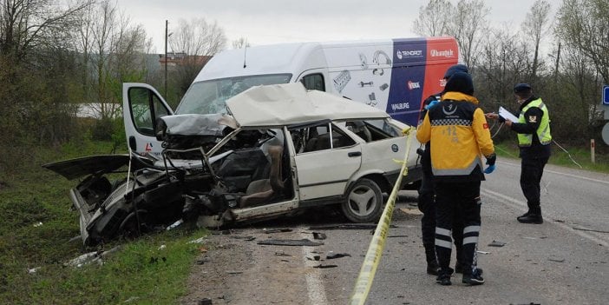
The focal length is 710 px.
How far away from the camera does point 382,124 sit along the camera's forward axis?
1052 centimetres

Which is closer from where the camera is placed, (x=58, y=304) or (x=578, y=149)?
(x=58, y=304)

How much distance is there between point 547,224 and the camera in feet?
31.9

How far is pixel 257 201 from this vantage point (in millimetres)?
9242

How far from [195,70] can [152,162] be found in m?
47.6

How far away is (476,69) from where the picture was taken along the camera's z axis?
45594mm

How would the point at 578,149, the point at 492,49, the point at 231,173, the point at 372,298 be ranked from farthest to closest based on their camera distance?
the point at 492,49 > the point at 578,149 > the point at 231,173 > the point at 372,298

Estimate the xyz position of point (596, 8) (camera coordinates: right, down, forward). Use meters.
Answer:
(14.63, -7.22, 35.34)

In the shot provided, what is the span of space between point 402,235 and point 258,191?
1969mm

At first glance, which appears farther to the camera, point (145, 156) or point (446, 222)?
point (145, 156)

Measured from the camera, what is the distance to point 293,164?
9.37m

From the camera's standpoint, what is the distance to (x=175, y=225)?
30.8 feet

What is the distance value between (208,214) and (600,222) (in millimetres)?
5559

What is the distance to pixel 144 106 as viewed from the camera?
41.4 ft

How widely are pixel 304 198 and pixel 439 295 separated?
3833 millimetres

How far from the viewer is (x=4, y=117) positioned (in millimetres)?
18094

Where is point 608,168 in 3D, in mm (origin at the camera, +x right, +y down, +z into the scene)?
(10524, 540, 24406)

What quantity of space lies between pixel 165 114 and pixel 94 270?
17.9 ft

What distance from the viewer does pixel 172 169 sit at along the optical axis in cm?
902

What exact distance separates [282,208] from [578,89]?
29327mm

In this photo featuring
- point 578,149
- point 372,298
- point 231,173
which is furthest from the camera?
point 578,149

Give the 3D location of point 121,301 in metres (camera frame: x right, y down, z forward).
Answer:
(-1.55, 1.26, 5.97)

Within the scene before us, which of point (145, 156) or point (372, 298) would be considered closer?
point (372, 298)
